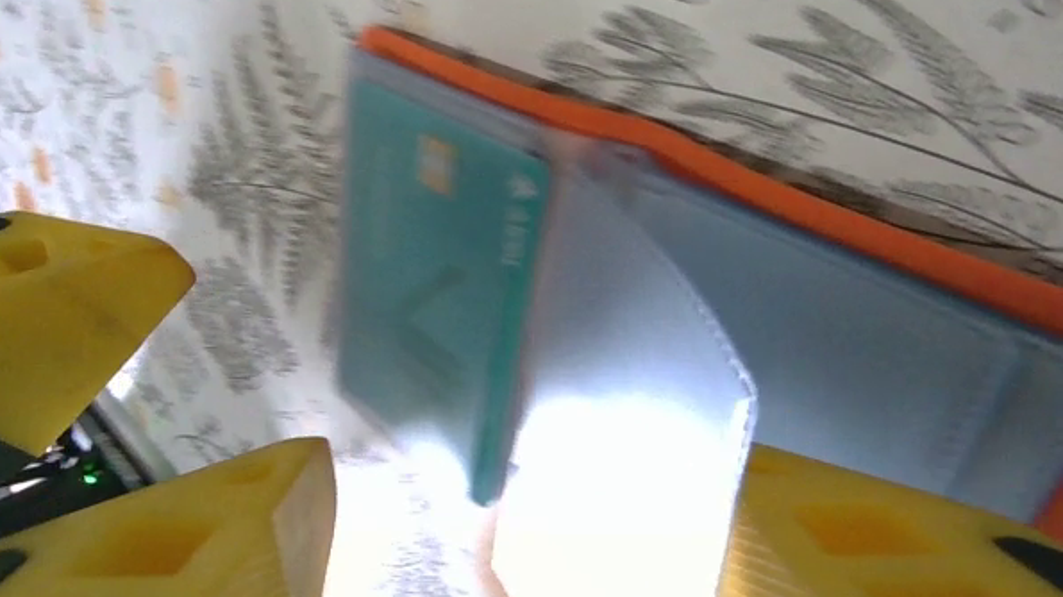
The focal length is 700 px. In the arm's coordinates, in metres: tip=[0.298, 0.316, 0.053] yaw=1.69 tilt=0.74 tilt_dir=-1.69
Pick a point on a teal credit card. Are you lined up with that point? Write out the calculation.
Teal credit card: at (445, 202)
Going straight down, the gripper lands at: (629, 375)
Gap right in the image ≈ -0.043 m
Gap up in the image ≈ 0.022 m
Image right, in the arm's axes = (cos(yaw), sin(yaw)) = (cos(1.69), sin(1.69)) = (-0.119, 0.993)
Image up, in the arm's axes = (-sin(yaw), cos(yaw)) = (-0.993, -0.119)
Move = gap right · image right + gap up · image up = -0.043 · (-0.119, 0.993) + 0.022 · (-0.993, -0.119) = (-0.017, -0.045) m
New position = tip + move = (0.298, 0.316) + (-0.017, -0.045) = (0.281, 0.271) m
Length of the move = √((-0.017)² + (-0.045)²) = 0.048 m
Lined up (within 0.02 m)? 0.048 ≥ 0.02, so no
